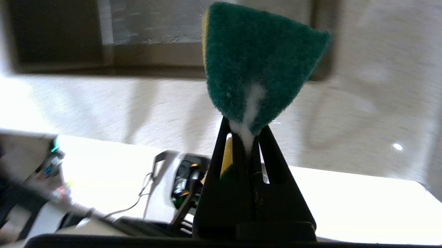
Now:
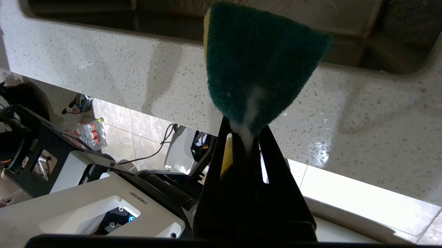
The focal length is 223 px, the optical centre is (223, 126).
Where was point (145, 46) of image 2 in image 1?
[124, 85]
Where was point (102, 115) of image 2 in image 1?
[71, 179]
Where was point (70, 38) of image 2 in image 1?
[54, 87]
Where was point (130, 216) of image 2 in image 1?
out of view
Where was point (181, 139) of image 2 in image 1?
[159, 188]
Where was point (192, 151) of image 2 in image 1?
[173, 199]
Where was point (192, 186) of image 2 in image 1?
[176, 233]
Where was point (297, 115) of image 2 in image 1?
hidden
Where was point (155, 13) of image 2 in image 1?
[128, 66]
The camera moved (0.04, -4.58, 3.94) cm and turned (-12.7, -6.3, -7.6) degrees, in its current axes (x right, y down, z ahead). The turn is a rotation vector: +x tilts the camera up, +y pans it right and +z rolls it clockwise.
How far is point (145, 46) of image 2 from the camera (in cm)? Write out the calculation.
Match in image 1: (124, 85)
Lens distortion: small
Corrected for the turn = (124, 85) rotated by (12.7, 6.3, 7.6) degrees = (156, 22)
Parallax in y = 22 - 46 = -24 px
Pixels from centre = 22 - 126 = -104 px
Depth = (focal length · move down - pixels from centre · move ahead) / parallax = (223 · (-4.58) - (-104) · 3.94) / (-24) = (-1021.34 - (-409.76)) / (-24) = -611.58 / (-24) = 25.5 cm
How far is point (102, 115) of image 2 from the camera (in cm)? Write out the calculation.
Match in image 1: (71, 179)
Lens distortion: small
Corrected for the turn = (71, 179) rotated by (12.7, 6.3, 7.6) degrees = (105, 110)
Parallax in y = 110 - 115 = -5 px, too small to triangulate
Estimated depth ≈ 173.8 cm
